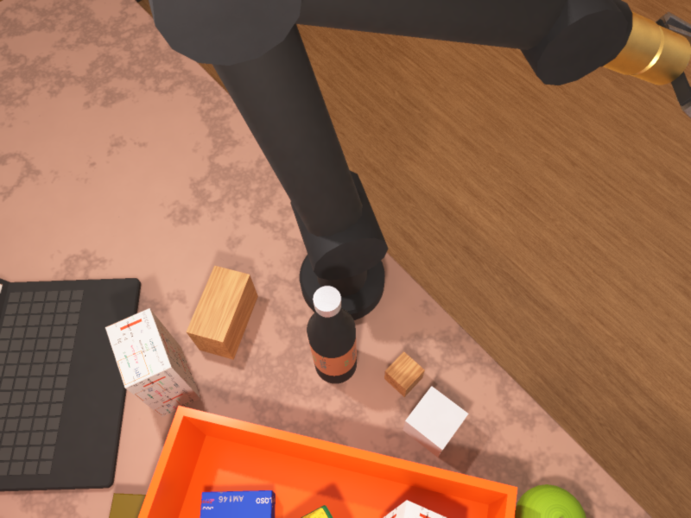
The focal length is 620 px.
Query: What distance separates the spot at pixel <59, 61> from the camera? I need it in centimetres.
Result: 115.8
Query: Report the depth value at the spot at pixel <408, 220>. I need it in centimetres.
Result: 202.1
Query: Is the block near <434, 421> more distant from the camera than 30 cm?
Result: yep
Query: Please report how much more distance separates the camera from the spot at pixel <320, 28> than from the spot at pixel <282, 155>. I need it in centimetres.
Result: 186.1
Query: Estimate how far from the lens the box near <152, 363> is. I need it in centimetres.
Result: 73.0
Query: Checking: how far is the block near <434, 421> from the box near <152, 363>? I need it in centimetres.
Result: 35.5
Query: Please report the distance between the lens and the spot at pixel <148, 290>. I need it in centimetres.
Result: 93.8
